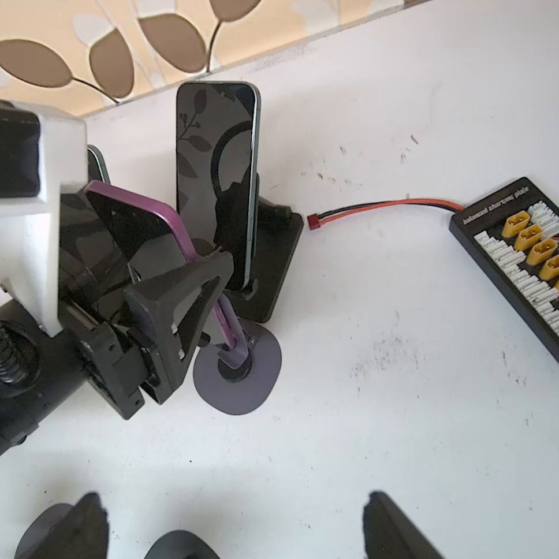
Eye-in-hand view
- Which answer, right or left, is the true side of the gripper where the purple phone at pixel <142, 223> sits in the camera view?
a: left b: right
- a: left
- If the image were mirrored left to right before planning, on which side, left or right, would the purple phone at pixel <142, 223> appear?
a: left b: right
- b: right
